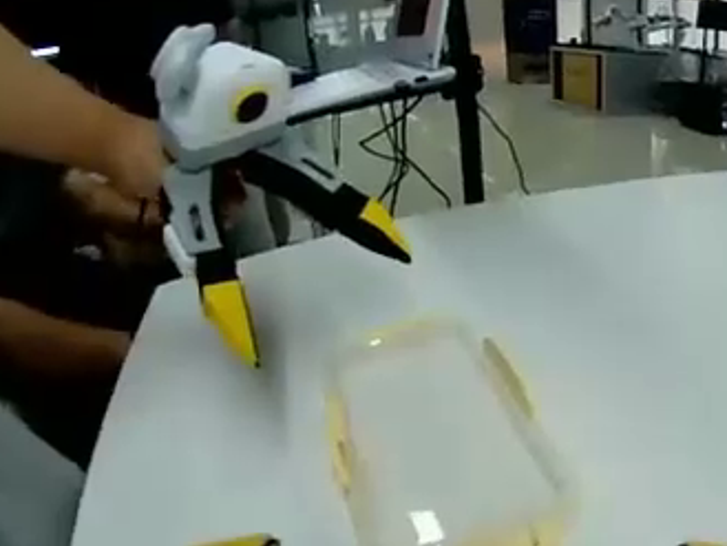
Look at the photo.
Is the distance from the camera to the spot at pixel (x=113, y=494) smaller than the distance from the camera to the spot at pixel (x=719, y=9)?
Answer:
Yes.
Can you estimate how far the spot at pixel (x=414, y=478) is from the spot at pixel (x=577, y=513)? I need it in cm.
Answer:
8.7 cm.
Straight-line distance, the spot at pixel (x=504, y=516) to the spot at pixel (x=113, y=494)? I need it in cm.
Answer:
25.0 cm.
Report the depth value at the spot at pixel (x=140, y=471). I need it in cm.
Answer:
26.9 cm.
